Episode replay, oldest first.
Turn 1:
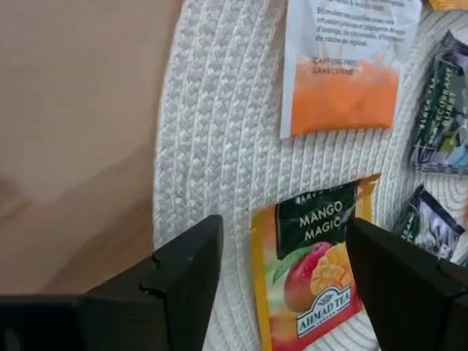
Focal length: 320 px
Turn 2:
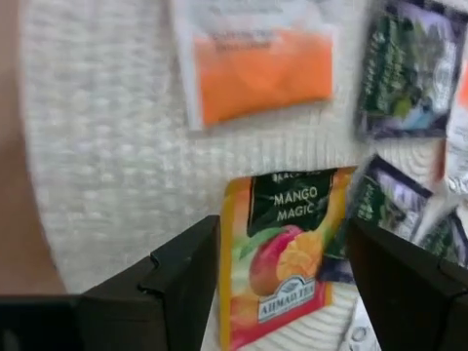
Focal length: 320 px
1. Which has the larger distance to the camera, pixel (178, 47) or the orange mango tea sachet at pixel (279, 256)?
The orange mango tea sachet at pixel (279, 256)
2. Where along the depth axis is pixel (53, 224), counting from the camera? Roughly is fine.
0.09 metres
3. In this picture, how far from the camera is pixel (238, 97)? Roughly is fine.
0.11 metres
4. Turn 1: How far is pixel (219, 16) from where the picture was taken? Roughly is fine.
0.10 metres
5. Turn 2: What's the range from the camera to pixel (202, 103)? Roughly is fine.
0.10 metres
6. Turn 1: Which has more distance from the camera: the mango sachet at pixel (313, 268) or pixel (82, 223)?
The mango sachet at pixel (313, 268)
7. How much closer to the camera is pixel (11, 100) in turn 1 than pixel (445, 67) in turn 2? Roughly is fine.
0.08 metres
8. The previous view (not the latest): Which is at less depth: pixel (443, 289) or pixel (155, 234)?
Pixel (443, 289)
